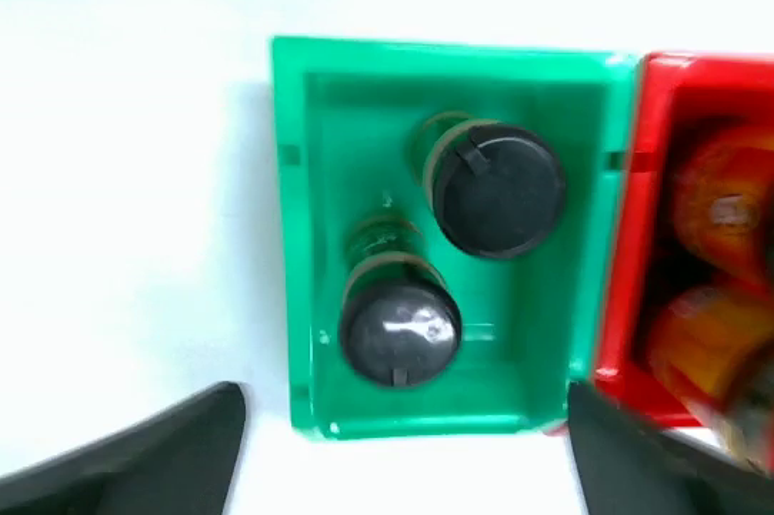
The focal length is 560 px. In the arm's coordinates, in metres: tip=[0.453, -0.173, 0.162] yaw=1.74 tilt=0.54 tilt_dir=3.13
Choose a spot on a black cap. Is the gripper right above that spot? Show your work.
Black cap: pixel (500, 180)
Where the gripper would land: (397, 346)
Gap right in the picture ~ 0.031 m
Gap up in the picture ~ 0.051 m
Picture right, in the arm's axes = (cos(yaw), sin(yaw)) = (cos(1.74), sin(1.74)) = (-0.168, 0.986)
Picture up, in the arm's axes = (-sin(yaw), cos(yaw)) = (-0.986, -0.168)
Move = gap right * picture right + gap up * picture up = 0.031 * (-0.168, 0.986) + 0.051 * (-0.986, -0.168) = (-0.055, 0.022) m
Goal = tip + move = (0.453, -0.173) + (-0.055, 0.022) = (0.398, -0.151) m
Distance to move = sqrt((-0.055)**2 + 0.022**2) = 0.059 m
Lined up (within 0.02 m)? 0.059 >= 0.02, so no
